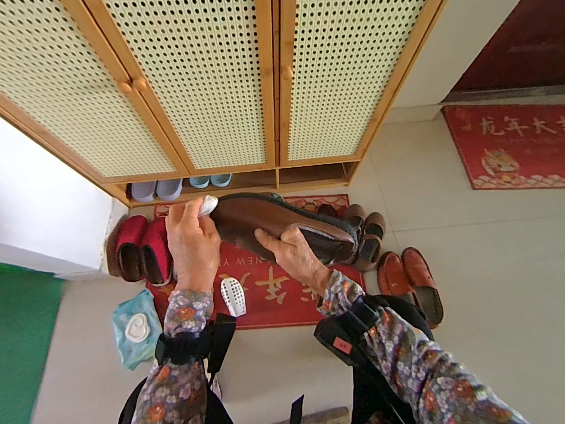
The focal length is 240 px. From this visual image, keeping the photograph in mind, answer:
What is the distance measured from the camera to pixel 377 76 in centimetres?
54.6

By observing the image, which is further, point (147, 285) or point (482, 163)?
point (482, 163)

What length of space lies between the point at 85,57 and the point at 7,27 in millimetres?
95

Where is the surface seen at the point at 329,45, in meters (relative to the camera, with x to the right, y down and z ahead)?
(0.091, -0.324, 0.467)

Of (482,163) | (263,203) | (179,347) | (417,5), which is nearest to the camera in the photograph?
(179,347)

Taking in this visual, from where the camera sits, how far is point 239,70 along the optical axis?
0.49 meters

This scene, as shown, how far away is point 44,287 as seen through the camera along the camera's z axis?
1.28 m

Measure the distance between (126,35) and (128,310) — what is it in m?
0.73

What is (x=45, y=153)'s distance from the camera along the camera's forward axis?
0.63 metres

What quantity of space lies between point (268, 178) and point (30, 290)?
1.38 meters

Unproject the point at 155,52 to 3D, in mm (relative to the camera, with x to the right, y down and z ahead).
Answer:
(-234, -294, 442)

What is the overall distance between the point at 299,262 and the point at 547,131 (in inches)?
63.23

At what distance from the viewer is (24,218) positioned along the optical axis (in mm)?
592

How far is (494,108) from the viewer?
116.2 centimetres

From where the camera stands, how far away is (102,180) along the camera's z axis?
0.76m

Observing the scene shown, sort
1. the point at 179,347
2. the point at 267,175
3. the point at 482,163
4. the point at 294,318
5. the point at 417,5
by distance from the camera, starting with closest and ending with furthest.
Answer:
the point at 179,347
the point at 417,5
the point at 294,318
the point at 267,175
the point at 482,163

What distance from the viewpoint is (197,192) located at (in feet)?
3.23

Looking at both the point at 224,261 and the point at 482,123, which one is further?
the point at 482,123

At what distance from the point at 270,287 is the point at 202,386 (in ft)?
1.78

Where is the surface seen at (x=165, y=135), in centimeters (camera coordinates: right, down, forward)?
(-30.4, -19.8, 62.5)

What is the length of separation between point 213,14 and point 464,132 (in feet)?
4.08

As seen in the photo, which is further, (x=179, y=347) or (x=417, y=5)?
(x=417, y=5)

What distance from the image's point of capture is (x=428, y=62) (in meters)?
1.01
